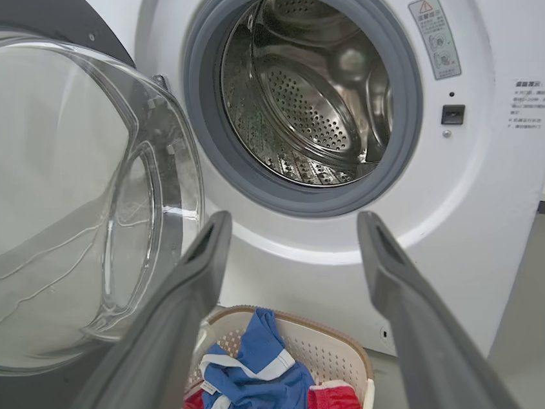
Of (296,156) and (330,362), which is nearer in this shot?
(330,362)

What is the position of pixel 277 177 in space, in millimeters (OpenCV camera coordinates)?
(8, -50, 573)

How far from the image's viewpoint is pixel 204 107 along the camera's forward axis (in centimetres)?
50.6

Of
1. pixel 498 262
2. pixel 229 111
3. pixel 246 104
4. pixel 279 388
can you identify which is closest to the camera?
pixel 498 262

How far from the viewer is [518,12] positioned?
25.7 cm

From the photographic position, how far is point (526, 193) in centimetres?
33.0

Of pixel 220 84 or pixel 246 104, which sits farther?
pixel 246 104

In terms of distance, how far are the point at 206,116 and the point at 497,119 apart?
0.395 meters

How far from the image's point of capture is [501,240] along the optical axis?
1.218ft

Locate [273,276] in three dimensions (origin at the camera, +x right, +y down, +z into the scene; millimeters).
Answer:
(1, 136, 607)

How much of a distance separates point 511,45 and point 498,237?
0.217 metres

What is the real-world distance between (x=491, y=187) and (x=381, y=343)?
36.3cm

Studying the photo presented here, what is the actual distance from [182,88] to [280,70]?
0.379 m

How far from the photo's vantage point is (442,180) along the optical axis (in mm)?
382

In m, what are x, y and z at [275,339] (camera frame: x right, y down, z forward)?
(0.005, 0.235, 0.554)

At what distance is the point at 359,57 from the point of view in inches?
27.36

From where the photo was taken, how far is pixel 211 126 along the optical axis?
52.4 centimetres

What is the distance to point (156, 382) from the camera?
63mm

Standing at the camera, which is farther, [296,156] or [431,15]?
[296,156]

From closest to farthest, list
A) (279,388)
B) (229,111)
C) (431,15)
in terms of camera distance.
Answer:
1. (431,15)
2. (279,388)
3. (229,111)

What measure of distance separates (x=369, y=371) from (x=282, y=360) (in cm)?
15.4

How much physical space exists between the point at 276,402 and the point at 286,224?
0.279m

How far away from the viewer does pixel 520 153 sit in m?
0.312
